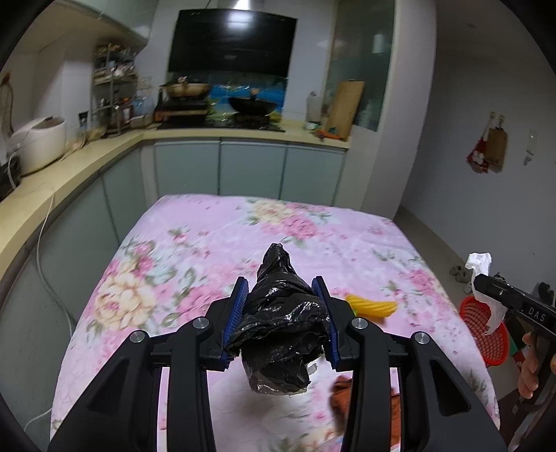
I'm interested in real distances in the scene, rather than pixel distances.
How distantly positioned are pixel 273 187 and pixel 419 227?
6.223 ft

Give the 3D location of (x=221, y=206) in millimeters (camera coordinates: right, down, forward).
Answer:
(-127, -57, 475)

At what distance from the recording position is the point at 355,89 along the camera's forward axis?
101.3 centimetres

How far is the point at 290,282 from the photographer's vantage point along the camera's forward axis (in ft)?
0.334

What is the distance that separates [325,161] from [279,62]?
31.81 inches

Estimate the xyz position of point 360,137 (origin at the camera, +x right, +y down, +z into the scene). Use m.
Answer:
(0.469, -0.527, 1.070)

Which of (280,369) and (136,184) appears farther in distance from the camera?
(136,184)

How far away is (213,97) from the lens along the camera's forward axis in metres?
1.297

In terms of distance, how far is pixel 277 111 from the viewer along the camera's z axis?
1469 mm

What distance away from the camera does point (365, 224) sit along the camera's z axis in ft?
1.726

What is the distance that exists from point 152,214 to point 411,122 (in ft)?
4.053

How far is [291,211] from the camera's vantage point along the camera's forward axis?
0.506 metres

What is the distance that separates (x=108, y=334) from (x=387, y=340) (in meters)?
0.307

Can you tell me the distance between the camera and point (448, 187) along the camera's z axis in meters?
1.670

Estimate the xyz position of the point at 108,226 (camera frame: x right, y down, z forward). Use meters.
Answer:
(-0.631, -0.015, 0.619)

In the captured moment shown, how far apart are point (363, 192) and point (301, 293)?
112.1 centimetres

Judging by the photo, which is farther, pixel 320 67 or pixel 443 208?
pixel 443 208

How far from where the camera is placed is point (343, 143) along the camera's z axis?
3.818 feet

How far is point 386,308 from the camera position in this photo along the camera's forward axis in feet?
0.843

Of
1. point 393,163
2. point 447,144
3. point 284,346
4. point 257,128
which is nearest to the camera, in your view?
point 284,346

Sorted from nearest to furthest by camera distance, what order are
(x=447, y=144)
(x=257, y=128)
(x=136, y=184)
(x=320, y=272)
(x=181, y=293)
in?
(x=181, y=293)
(x=320, y=272)
(x=136, y=184)
(x=257, y=128)
(x=447, y=144)

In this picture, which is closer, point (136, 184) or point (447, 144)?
point (136, 184)

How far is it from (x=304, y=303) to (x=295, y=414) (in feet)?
0.574
